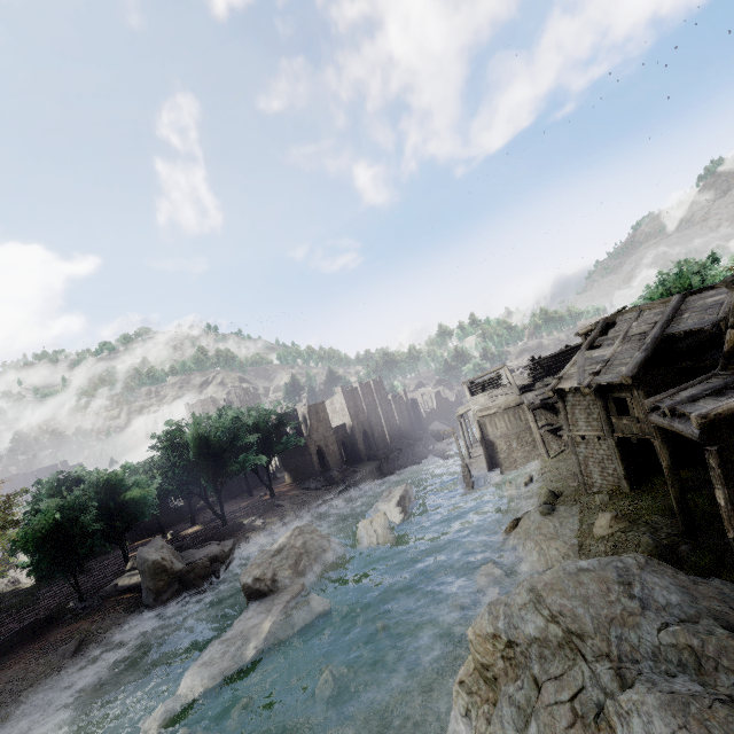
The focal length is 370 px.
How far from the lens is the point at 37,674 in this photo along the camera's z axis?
1877cm

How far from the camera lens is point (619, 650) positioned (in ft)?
26.4

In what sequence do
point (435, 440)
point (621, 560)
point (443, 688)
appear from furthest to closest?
point (435, 440)
point (443, 688)
point (621, 560)

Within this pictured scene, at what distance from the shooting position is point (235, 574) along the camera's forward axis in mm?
28234

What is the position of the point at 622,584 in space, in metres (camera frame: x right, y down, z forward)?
(6.60, 5.62, 9.49)

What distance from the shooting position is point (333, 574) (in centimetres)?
2452

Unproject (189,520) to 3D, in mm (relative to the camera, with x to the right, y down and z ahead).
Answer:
(-21953, 18969, 45469)

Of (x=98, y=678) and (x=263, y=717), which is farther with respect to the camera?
(x=98, y=678)

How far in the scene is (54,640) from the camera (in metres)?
21.4

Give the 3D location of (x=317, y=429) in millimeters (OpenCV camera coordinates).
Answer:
(-7120, 8920, 52375)

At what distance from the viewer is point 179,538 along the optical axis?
36750 millimetres

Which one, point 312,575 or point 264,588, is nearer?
point 264,588

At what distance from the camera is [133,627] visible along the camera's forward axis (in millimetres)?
22234

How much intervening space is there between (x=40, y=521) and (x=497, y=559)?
30.7 metres

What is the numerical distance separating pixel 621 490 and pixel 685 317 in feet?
30.2

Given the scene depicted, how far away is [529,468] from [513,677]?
87.3ft

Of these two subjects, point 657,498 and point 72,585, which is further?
point 72,585

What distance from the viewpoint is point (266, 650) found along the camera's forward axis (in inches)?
696

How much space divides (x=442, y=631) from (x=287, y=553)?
38.8ft

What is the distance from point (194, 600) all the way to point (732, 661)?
1099 inches

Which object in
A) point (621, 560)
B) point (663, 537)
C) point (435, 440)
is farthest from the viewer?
point (435, 440)

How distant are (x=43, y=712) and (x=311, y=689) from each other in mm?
12439

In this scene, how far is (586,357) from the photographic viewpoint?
21.4m
